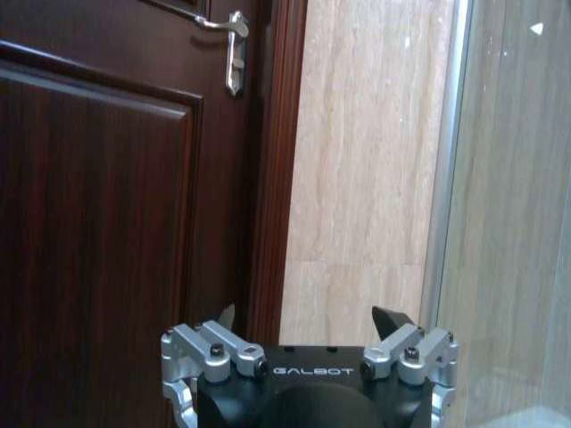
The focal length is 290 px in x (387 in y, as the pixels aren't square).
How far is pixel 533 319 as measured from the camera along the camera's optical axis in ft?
3.88

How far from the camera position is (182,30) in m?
0.63

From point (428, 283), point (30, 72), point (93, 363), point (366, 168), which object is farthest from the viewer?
point (428, 283)

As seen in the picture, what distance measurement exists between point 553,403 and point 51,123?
71.98 inches

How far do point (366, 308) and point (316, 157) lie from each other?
1.115ft

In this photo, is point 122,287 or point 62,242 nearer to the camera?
point 62,242

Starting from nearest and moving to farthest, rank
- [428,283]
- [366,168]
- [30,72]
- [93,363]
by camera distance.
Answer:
[30,72]
[93,363]
[366,168]
[428,283]

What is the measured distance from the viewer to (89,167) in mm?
583

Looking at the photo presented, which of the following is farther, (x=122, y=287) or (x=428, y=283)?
(x=428, y=283)

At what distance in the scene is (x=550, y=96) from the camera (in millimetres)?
1156

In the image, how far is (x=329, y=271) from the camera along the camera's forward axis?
29.04 inches

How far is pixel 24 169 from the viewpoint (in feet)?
1.77

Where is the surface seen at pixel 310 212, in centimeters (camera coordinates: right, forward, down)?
(5.0, 70.3, -0.7)

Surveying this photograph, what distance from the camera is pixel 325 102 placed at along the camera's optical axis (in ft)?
2.30

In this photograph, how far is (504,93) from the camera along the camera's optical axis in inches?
38.98

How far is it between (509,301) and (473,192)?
0.40 meters

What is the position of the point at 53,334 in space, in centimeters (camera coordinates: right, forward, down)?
(-47.3, 58.0, 17.8)

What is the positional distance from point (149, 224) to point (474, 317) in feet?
3.18

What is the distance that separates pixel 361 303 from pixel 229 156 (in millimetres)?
451

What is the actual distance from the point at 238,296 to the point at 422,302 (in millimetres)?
557

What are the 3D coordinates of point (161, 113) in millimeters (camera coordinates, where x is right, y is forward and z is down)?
(-278, 632, -168)

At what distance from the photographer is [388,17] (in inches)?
30.27

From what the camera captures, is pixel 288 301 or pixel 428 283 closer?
pixel 288 301
